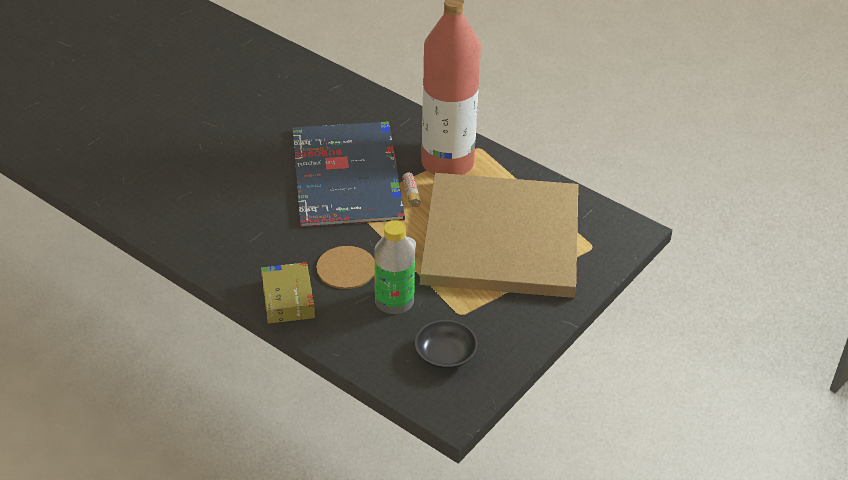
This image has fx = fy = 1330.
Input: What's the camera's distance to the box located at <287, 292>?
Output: The range from the camera to the box located at <287, 292> is 6 feet.
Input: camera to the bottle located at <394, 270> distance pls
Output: The camera depth at the bottle located at <394, 270> is 6 feet.
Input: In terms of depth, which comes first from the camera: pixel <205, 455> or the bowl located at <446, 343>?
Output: Of the two, pixel <205, 455> and the bowl located at <446, 343>, the one nearest the camera is the bowl located at <446, 343>.
